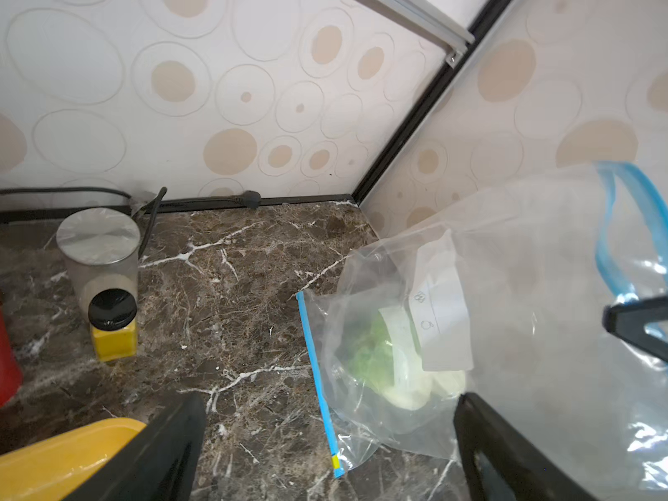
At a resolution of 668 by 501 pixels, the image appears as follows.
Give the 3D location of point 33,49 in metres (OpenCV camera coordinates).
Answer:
(-0.335, -0.211, 0.303)

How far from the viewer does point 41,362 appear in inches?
12.80

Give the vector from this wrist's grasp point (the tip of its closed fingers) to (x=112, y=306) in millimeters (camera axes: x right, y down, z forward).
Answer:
(-240, 7, 205)

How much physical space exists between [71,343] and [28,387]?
0.054 metres

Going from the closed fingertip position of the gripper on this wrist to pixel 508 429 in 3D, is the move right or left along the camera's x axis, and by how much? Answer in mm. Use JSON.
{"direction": "right", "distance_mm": 49}

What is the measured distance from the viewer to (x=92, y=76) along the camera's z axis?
348 millimetres

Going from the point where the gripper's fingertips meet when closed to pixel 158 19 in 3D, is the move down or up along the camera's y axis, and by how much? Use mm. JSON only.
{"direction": "up", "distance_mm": 316}

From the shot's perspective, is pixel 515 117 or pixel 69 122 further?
pixel 515 117

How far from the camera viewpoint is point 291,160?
647mm

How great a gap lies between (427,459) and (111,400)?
50.0 centimetres

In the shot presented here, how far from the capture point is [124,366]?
0.362 m

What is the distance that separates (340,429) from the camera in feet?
1.299

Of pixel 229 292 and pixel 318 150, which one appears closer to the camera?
pixel 229 292

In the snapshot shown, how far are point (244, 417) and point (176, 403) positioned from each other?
36.9 cm

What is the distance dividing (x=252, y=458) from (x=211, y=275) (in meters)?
0.272

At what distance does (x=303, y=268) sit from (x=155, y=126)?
34.9 centimetres

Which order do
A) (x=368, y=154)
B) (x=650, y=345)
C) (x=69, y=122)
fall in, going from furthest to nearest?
(x=368, y=154) → (x=69, y=122) → (x=650, y=345)

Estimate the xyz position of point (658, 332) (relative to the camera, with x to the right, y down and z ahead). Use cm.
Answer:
(20.6, 4.9, 18.3)

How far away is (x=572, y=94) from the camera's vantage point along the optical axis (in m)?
0.515

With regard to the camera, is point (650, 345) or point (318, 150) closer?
point (650, 345)

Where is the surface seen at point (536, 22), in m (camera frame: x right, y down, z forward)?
(0.382, -0.404, 0.536)

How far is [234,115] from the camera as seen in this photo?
49.0cm

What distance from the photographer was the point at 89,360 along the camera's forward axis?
0.348m

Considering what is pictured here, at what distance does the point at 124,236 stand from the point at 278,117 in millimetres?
354

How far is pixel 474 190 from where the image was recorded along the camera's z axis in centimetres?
66.2

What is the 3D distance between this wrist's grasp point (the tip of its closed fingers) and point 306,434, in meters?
0.396

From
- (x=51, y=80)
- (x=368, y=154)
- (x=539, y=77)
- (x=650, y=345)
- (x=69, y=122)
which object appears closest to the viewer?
(x=650, y=345)
